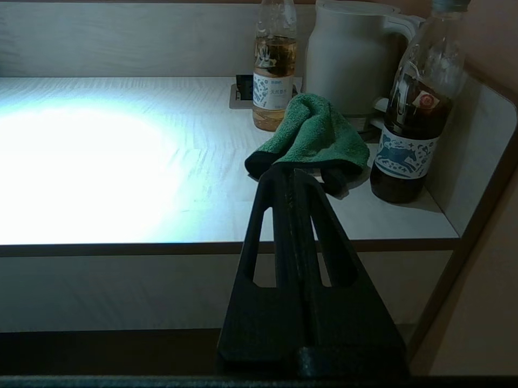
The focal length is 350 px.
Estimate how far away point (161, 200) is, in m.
0.43
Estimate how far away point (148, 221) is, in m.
0.40
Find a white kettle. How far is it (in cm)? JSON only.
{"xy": [354, 58], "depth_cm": 47.8}
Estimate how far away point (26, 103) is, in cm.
65.2
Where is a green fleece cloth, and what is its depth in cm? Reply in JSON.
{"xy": [315, 141], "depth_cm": 43.9}
